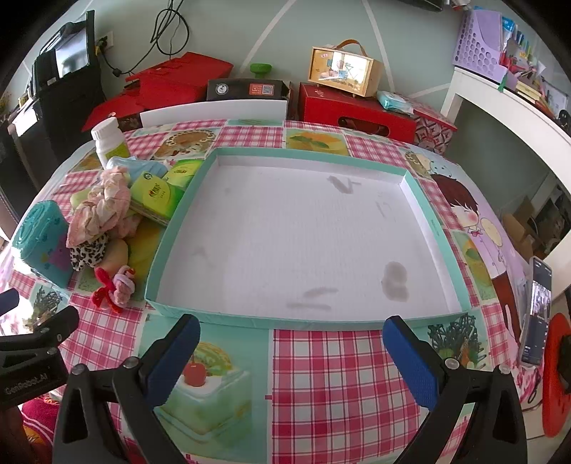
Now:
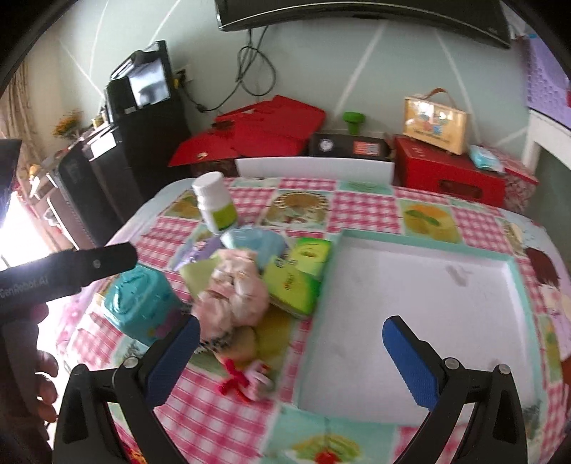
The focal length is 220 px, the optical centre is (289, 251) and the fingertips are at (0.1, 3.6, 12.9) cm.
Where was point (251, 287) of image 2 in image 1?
[115, 192]
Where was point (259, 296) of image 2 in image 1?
[121, 198]
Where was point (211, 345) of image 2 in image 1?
[87, 256]
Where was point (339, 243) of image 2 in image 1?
[210, 160]
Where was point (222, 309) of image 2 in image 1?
[89, 212]
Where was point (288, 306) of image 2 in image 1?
[152, 213]
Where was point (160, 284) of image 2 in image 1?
[52, 209]
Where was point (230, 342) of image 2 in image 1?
[104, 253]
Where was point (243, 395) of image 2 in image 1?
[112, 303]
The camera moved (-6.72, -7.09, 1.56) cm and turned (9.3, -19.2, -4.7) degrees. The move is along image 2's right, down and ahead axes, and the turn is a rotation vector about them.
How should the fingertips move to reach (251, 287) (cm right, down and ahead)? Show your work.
Same point in image 1: (115, 192)
Lens distortion: too large to triangulate
Estimated depth ≈ 19.4 cm
Right of the camera ≈ -3.5 cm
Down from the camera ≈ 3.3 cm
From the fingertips = (right, down, depth) − fingertips = (-3.5, 3.3, 19.4) − (0.1, 3.6, 12.9) = (-3.6, -0.3, 6.5) cm
Would the fingertips close on that exact spot? no
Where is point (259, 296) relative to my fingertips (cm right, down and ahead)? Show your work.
Same point in image 1: (121, 198)
Lens distortion: too large to triangulate
Estimated depth ≈ 19.4 cm
Right of the camera = (x − centre x) × depth ÷ focal length = (259 − 289) × 19.4 ÷ 220 = -2.6 cm
Down from the camera = (y − centre y) × depth ÷ focal length = (296 − 251) × 19.4 ÷ 220 = 4.0 cm
From the fingertips = (right, down, depth) − fingertips = (-2.6, 4.0, 19.4) − (0.1, 3.6, 12.9) = (-2.7, 0.4, 6.5) cm
Would the fingertips close on that exact spot? no
